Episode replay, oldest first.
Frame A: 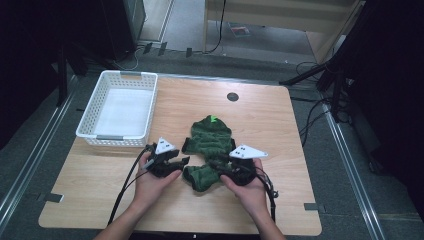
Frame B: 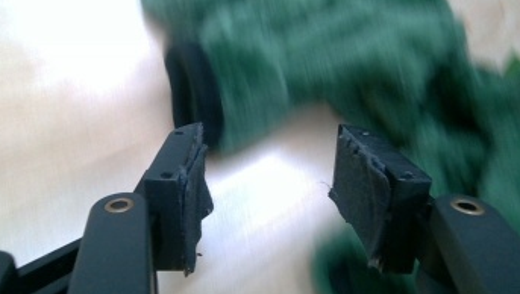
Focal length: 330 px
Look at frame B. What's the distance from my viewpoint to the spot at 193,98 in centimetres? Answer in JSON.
{"answer_cm": 12.2}
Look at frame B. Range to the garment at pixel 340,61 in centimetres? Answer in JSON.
{"answer_cm": 15.5}
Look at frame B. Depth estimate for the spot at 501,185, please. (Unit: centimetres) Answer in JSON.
{"answer_cm": 14.0}
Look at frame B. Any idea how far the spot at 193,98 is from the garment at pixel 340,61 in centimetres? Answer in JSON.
{"answer_cm": 7.4}
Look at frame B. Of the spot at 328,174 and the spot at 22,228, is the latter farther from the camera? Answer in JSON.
{"answer": false}
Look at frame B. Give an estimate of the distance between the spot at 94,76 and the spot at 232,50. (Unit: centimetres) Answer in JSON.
{"answer_cm": 6.7}
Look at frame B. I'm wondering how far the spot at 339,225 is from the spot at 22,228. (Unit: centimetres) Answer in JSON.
{"answer_cm": 11.9}
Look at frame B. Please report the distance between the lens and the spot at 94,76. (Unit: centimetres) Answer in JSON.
{"answer_cm": 15.1}
